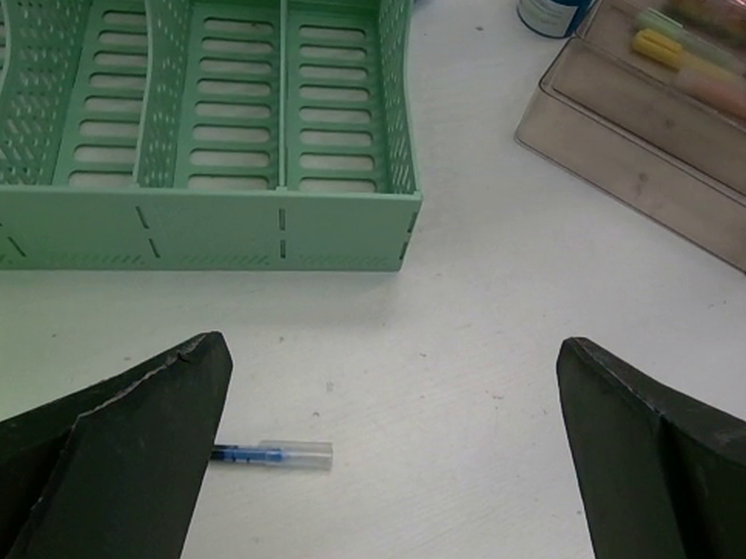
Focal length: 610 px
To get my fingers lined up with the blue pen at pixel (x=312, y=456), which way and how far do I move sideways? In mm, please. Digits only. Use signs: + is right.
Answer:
-56
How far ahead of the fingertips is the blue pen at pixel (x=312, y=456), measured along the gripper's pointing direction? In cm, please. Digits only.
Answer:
6.8
